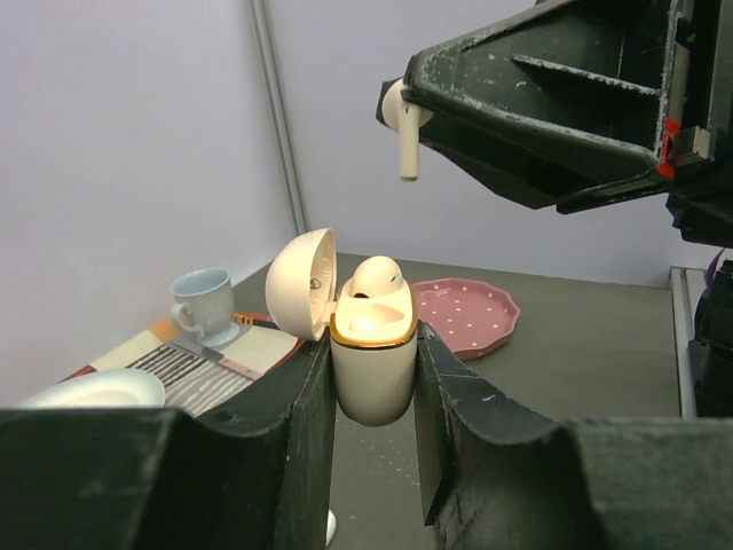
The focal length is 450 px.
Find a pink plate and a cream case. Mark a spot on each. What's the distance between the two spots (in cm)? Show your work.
Pink plate: pixel (472, 314), depth ≈ 64.6 cm
Cream case: pixel (370, 317), depth ≈ 11.7 cm
Gap in the image plane ≈ 15.2 cm
Depth gap = 64.6 − 11.7 = 52.9 cm
Distance = √(gap in the image plane² + depth gap²) = √(15.2² + 52.9²) = 55.0 cm
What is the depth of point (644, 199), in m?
0.67
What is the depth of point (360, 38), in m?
0.78
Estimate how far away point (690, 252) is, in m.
0.68
